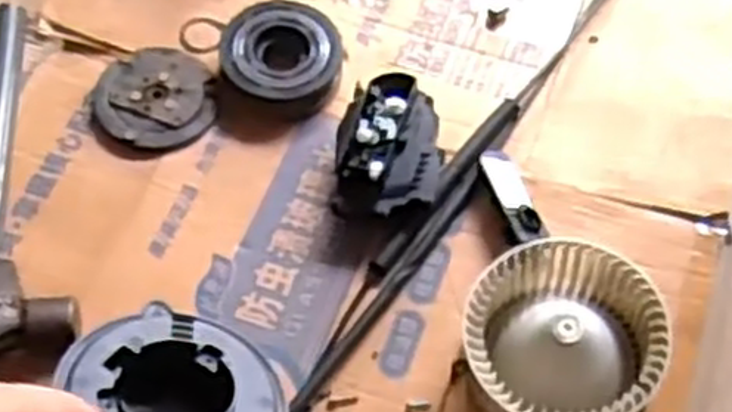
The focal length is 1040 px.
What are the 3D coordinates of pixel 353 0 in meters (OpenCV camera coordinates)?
(-0.012, -0.196, 0.997)

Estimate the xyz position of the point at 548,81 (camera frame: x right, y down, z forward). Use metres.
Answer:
(0.165, -0.112, 0.937)

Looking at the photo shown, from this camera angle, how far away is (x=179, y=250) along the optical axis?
33.35 inches

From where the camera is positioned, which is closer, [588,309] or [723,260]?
[588,309]

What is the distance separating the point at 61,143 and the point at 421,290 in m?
0.33

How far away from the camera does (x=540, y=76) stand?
93.8 cm

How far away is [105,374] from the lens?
710mm

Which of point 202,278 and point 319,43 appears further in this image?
point 319,43

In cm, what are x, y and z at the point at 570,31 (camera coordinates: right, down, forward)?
(19.1, -16.3, 96.6)

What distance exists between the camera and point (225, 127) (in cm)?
90.7

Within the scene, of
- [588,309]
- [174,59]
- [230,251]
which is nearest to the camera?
[588,309]

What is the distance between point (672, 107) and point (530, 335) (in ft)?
0.97

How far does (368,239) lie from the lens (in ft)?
2.76

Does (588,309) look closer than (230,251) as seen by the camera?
Yes

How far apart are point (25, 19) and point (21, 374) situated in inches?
13.41

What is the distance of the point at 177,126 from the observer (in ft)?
2.95

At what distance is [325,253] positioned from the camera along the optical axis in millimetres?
844

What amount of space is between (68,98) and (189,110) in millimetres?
110

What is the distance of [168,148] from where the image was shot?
89.1cm

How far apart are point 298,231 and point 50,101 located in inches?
10.00

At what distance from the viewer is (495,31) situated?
0.96 m

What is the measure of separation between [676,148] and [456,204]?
0.20 meters

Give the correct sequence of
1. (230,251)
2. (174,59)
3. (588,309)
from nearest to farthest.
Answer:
(588,309) → (230,251) → (174,59)
